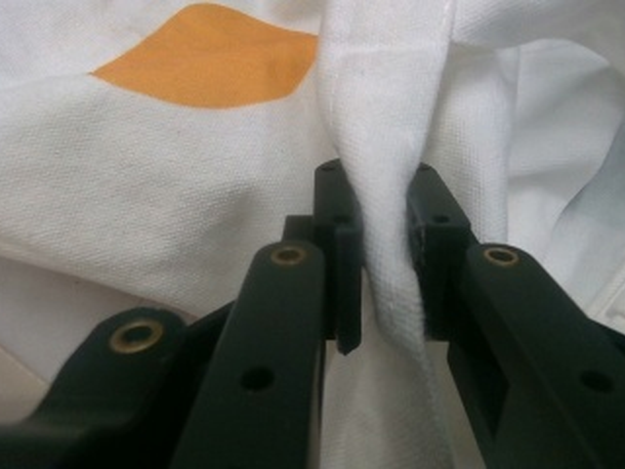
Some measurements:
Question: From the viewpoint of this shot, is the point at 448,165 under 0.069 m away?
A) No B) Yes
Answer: A

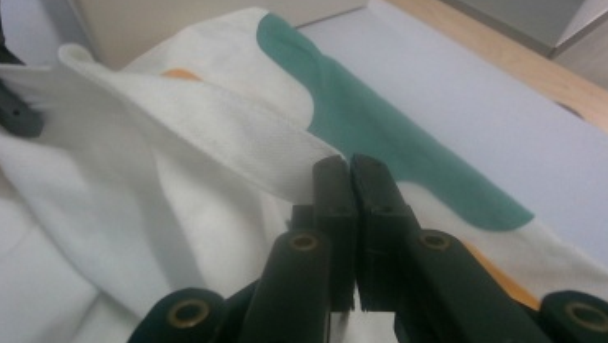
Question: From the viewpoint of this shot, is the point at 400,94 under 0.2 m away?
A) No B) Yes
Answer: A

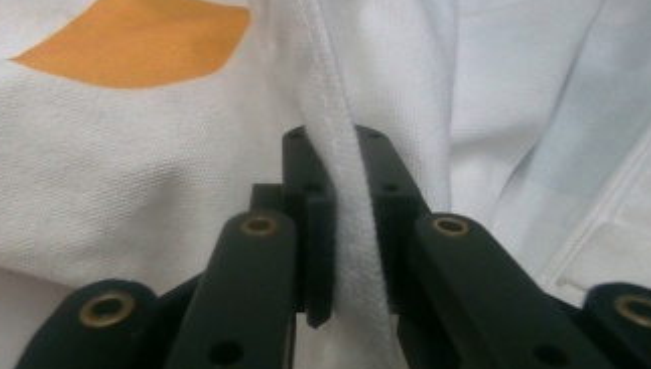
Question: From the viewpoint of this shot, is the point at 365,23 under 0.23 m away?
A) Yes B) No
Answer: A

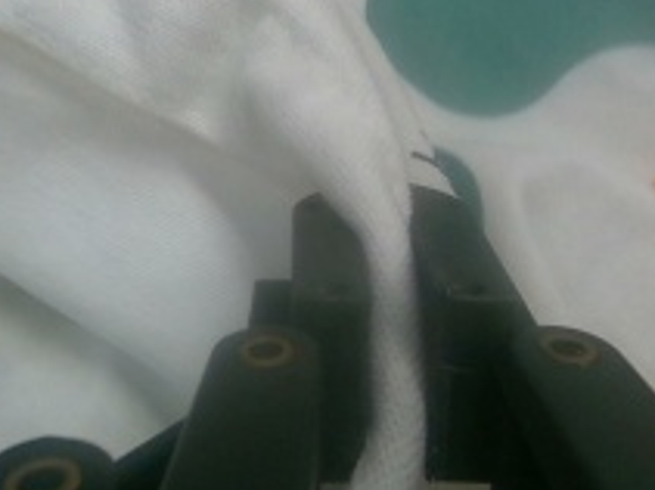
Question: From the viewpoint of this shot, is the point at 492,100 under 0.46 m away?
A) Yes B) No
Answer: A

